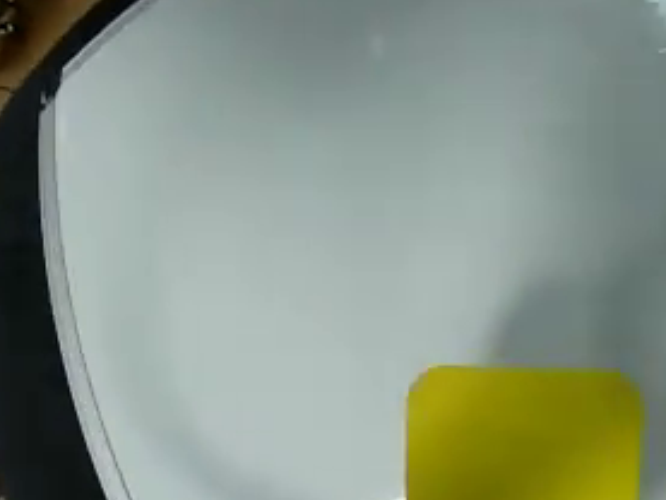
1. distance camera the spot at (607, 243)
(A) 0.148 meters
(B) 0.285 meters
(A)
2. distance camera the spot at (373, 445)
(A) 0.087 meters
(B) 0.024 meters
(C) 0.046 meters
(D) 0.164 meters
(D)
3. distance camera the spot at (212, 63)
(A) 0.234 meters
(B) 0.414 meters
(A)
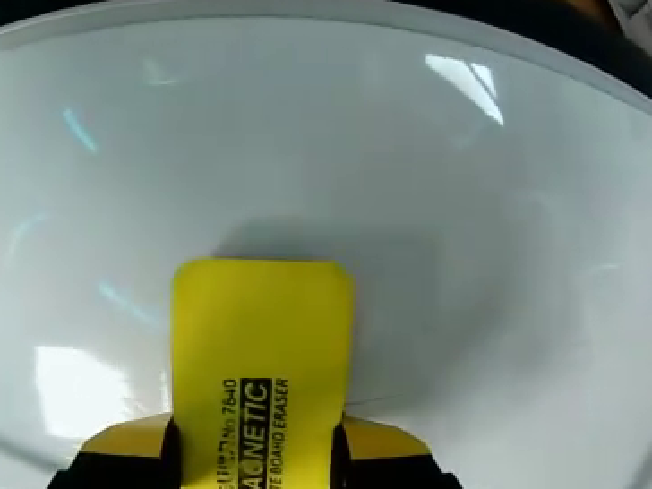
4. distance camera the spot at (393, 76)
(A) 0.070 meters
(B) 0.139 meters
(B)
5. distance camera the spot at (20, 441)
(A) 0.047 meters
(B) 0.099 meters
(B)
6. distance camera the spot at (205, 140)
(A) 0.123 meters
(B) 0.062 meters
(A)
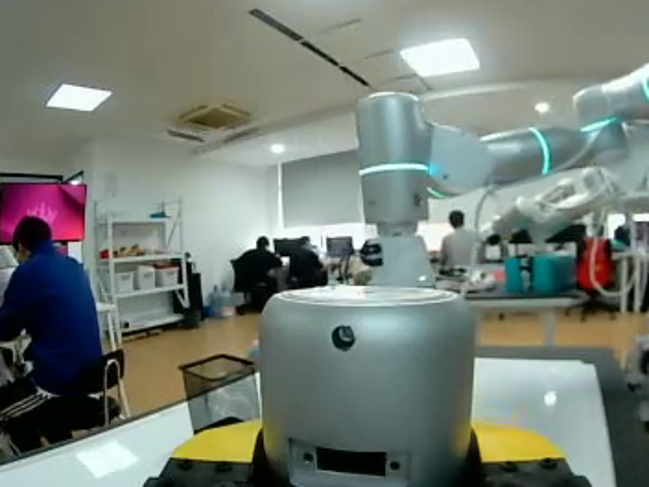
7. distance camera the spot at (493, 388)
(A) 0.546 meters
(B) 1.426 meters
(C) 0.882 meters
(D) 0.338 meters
(A)
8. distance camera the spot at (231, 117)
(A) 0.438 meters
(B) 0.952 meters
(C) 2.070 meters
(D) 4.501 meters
(D)
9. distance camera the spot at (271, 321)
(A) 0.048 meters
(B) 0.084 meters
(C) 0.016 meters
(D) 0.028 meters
(B)
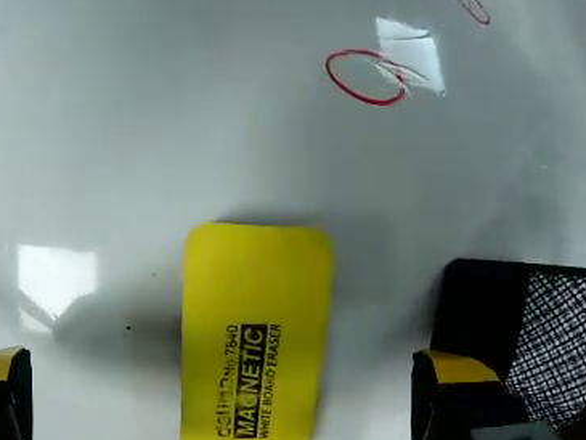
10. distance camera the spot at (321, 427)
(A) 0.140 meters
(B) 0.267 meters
(A)
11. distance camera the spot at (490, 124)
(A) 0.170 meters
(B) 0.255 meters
(A)
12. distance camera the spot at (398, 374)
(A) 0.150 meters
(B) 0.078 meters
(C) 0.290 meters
(A)
